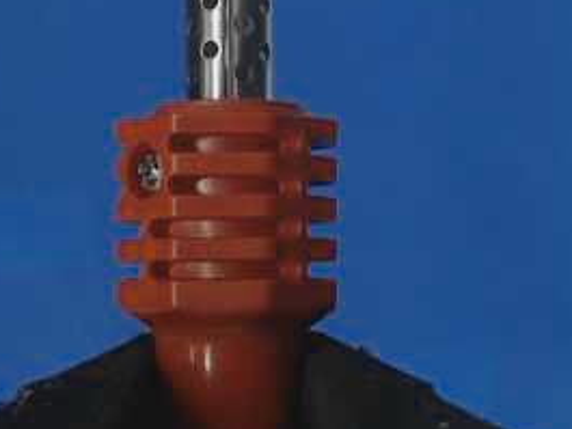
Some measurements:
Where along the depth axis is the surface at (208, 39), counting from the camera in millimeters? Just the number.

155

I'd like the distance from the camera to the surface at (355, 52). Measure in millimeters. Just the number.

328

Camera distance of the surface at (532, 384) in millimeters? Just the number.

339

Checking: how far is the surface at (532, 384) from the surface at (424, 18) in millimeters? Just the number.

91

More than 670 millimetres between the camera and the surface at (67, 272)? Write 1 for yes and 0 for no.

0

